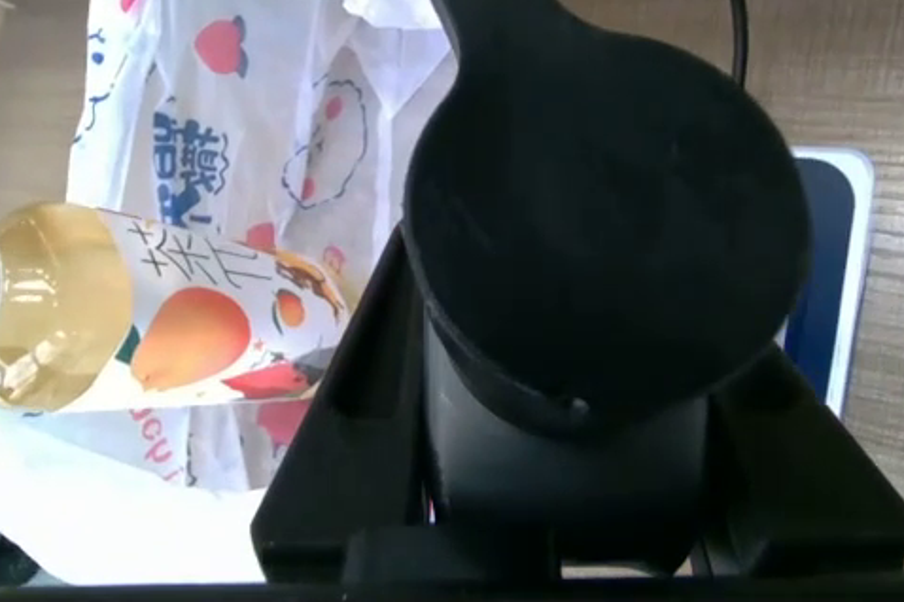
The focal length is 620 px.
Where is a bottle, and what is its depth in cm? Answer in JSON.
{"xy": [93, 309], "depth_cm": 18.8}
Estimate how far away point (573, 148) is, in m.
0.056
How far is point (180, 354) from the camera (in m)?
0.216
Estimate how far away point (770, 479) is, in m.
0.074
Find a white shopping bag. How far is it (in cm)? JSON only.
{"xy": [269, 65], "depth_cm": 32.6}
